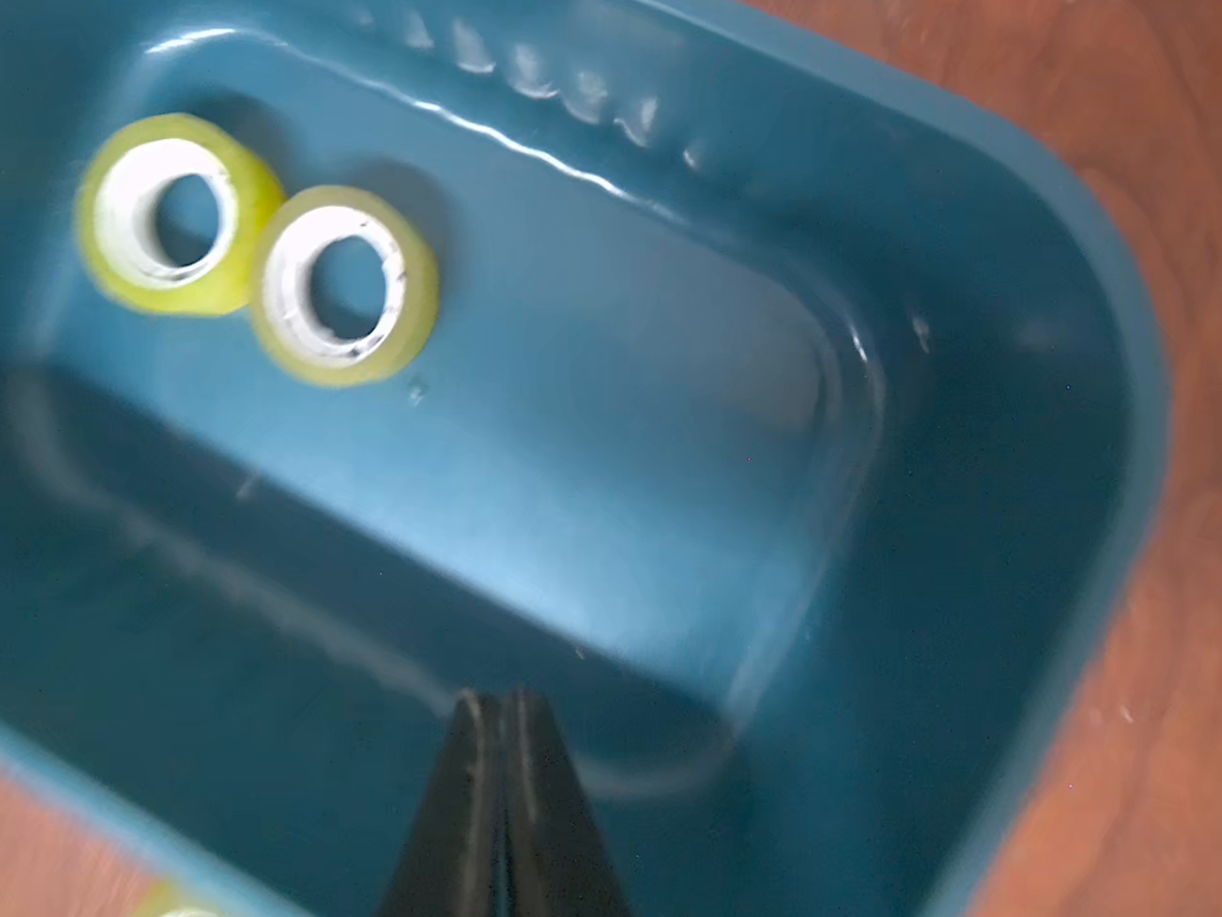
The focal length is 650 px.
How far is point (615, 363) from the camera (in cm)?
16.5
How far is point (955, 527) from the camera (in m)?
0.127
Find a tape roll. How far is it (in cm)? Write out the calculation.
Location: (164, 149)
Edge pixels: (141, 310), (206, 122)
Size in the image = √((206 - 141)² + (310 - 122)²) = 199 px
Real size ≈ 4.7 cm
Depth = focal length × real size / size in the image = 650 × 4.7 / 199 = 15.4 cm
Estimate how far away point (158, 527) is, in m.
0.179
